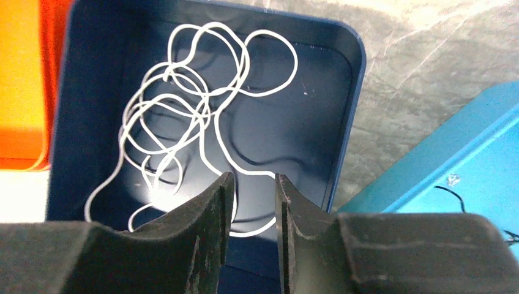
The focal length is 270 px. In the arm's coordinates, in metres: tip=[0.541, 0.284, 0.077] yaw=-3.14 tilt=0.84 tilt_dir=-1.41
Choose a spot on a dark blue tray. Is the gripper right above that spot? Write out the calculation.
Dark blue tray: at (285, 128)
Going straight down, the gripper lands at: (270, 166)
Error right in the image ≈ 0.012 m
Error up in the image ≈ 0.029 m
Image right, in the arm's axes = (cos(yaw), sin(yaw)) = (cos(-3.14), sin(-3.14)) = (-1.000, -0.002)
Image up, in the arm's axes = (-sin(yaw), cos(yaw)) = (0.002, -1.000)
Move = error right × image right + error up × image up = 0.012 × (-1.000, -0.002) + 0.029 × (0.002, -1.000) = (-0.012, -0.029) m
Target = tip + move = (0.541, 0.284) + (-0.012, -0.029) = (0.529, 0.255) m
Distance to move = √((-0.012)² + (-0.029)²) = 0.031 m
Lined up (within 0.02 m)? 0.031 ≥ 0.02, so no
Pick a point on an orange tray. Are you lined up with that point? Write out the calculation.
Orange tray: at (24, 64)
Going straight down, the gripper lands at: (270, 166)
Error right in the image ≈ -0.226 m
Error up in the image ≈ 0.088 m
Image right, in the arm's axes = (cos(yaw), sin(yaw)) = (cos(-3.14), sin(-3.14)) = (-1.000, -0.002)
Image up, in the arm's axes = (-sin(yaw), cos(yaw)) = (0.002, -1.000)
Move = error right × image right + error up × image up = -0.226 × (-1.000, -0.002) + 0.088 × (0.002, -1.000) = (0.226, -0.088) m
Target = tip + move = (0.541, 0.284) + (0.226, -0.088) = (0.767, 0.196) m
Distance to move = √(0.226² + (-0.088)²) = 0.243 m
Lined up (within 0.02 m)? 0.243 ≥ 0.02, so no
